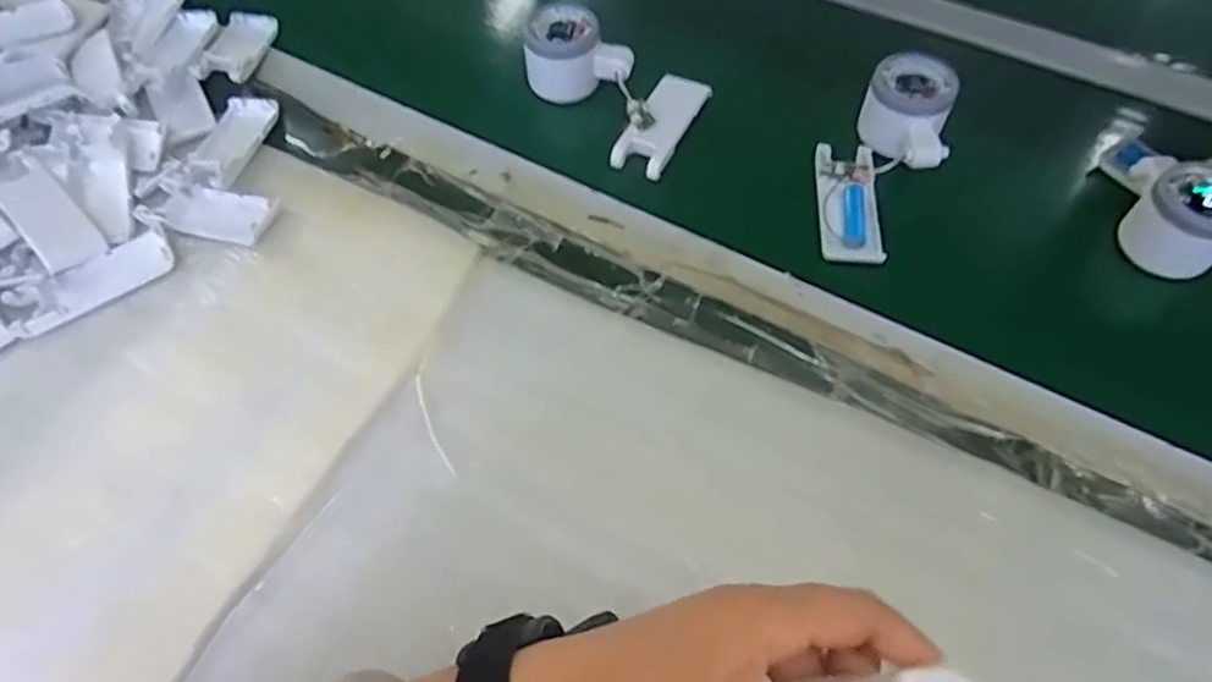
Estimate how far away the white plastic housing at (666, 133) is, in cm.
56.4
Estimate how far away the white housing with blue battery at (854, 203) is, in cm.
52.4
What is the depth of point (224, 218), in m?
0.506
